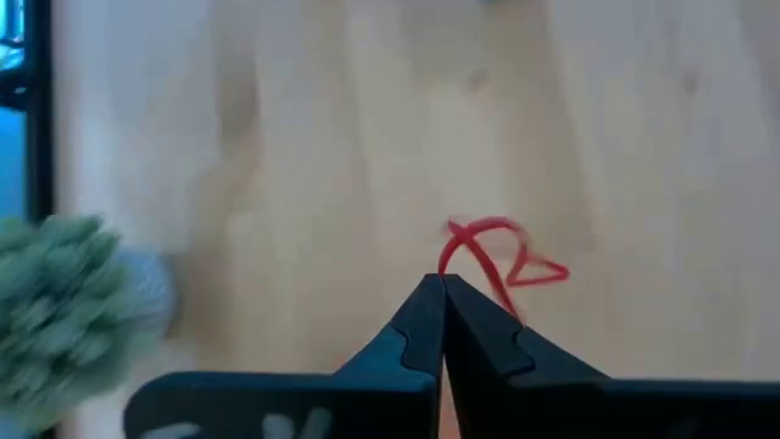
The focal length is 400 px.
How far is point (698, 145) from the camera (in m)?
0.214
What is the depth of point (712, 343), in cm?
20.4
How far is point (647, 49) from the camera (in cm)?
22.7
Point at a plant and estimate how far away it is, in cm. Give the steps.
Location: (68, 304)
Endpoints: (70, 220), (70, 406)
Apparent size = 406 − 220 = 186 px
True size ≈ 12.6 cm
Distance from the camera = focal length × true size / apparent size = 400 × 12.6 / 186 = 27.1 cm
